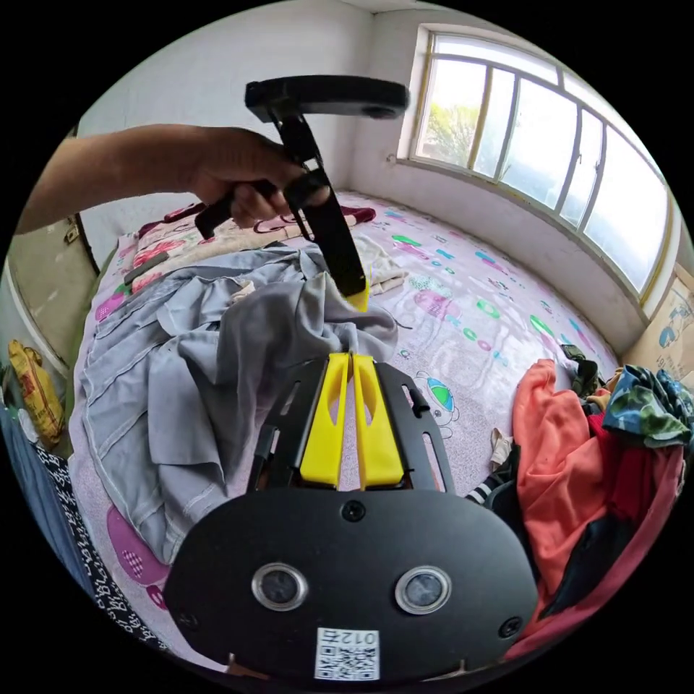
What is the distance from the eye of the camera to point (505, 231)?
1155 millimetres

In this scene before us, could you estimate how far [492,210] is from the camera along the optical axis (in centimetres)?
113.7

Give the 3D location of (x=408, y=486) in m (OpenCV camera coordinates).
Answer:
(0.020, 0.044, 0.057)

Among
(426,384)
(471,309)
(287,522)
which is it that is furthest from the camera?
(471,309)

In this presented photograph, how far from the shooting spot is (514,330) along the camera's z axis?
0.551 meters

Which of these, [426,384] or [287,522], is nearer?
[287,522]

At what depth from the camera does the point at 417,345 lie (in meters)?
0.432

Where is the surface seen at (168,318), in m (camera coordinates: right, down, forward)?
(-0.381, -0.073, 0.322)

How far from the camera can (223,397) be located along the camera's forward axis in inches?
11.09

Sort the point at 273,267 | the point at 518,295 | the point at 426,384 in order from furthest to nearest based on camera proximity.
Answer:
1. the point at 518,295
2. the point at 273,267
3. the point at 426,384

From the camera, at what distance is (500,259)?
1108 millimetres

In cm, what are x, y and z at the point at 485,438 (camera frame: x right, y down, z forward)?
(25.8, 16.0, 30.8)

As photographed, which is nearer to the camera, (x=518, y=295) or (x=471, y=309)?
(x=471, y=309)

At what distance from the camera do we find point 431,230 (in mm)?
1169

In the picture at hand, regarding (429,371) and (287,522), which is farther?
(429,371)

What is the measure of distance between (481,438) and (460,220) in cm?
184.0

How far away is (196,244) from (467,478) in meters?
1.062

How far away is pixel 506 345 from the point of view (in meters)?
0.491

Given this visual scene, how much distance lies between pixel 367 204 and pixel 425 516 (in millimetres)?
1904

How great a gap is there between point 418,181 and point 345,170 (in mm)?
924

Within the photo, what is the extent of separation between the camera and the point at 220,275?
0.466 m

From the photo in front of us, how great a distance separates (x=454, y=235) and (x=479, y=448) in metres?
1.498

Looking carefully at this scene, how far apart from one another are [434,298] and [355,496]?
0.620 metres
